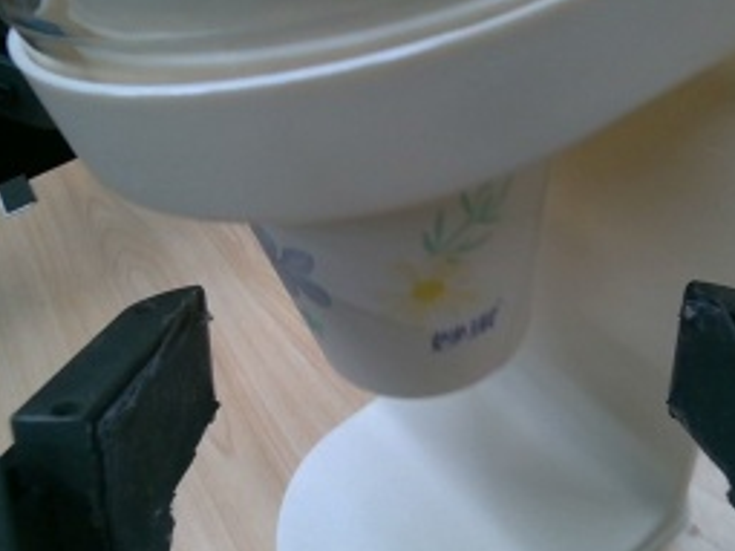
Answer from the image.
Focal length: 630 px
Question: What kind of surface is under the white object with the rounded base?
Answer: A light wood-grain surface

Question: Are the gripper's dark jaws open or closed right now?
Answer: The gripper is open, with its two jaws spread wide apart.

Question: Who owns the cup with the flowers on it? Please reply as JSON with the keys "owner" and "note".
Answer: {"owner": null, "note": "The photo can't show who owns the cup."}

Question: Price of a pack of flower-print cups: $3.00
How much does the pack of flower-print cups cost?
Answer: $3.00

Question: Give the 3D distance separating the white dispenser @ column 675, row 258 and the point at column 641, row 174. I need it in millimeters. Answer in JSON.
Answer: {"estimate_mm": 20}

